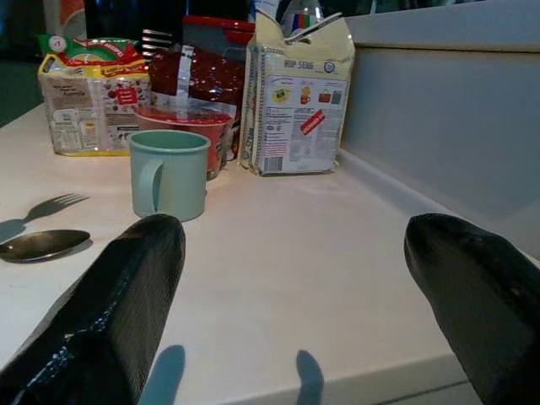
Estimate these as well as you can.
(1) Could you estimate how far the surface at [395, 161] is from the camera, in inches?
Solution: 19
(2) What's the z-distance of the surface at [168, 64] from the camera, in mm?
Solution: 529
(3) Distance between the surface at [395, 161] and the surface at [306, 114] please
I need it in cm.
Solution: 14
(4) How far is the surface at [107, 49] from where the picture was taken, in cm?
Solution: 57
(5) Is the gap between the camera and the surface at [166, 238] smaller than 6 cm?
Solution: no
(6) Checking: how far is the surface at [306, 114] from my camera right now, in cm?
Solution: 51
